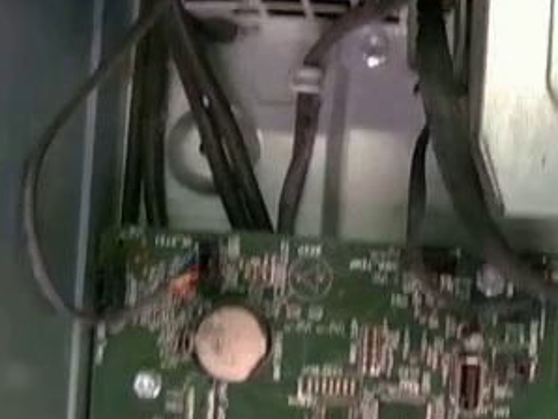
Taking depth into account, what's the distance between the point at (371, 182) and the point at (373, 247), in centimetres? 2.3 centimetres.
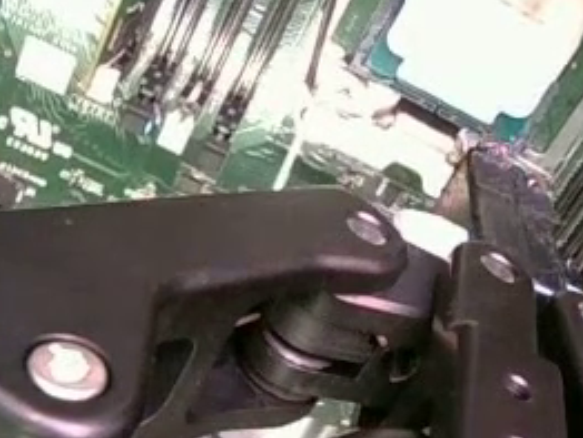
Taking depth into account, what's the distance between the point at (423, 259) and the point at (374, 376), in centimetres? 2.1 centimetres.
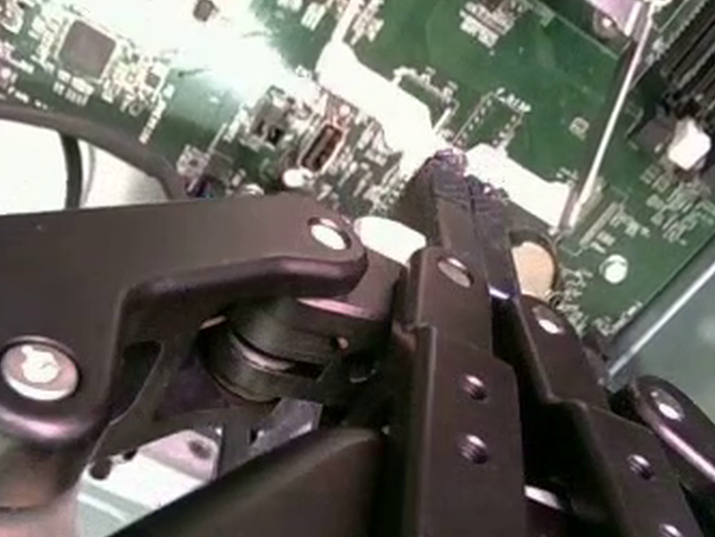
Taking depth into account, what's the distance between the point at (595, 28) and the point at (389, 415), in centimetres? 13.7 centimetres.
